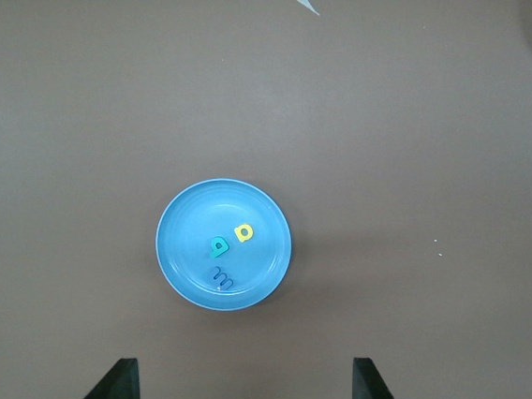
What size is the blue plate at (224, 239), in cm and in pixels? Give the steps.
Real size: about 19.5 cm
Edges: (156, 244), (290, 244)
Size in the image = 290 - 156 = 134 px
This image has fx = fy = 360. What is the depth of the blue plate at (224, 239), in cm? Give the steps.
Distance from the camera = focal length * real size / size in the image = 360 * 19.5 / 134 = 52.4 cm
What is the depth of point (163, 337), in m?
0.579
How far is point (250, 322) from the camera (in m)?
0.575
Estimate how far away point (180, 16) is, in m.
0.498
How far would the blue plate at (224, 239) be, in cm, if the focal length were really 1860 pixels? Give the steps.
Distance from the camera = focal length * real size / size in the image = 1860 * 19.5 / 134 = 270.7 cm
